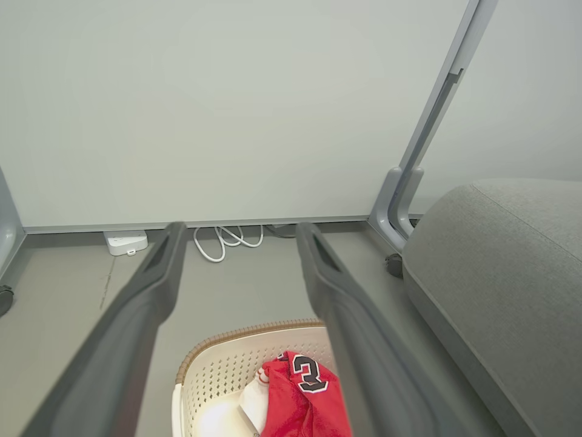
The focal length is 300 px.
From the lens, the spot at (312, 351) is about 0.507 m away.
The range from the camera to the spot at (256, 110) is 0.618 m.
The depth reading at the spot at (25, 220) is 0.578 m.
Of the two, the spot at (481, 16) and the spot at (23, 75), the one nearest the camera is the spot at (23, 75).
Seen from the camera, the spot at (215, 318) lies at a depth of 0.614 m.
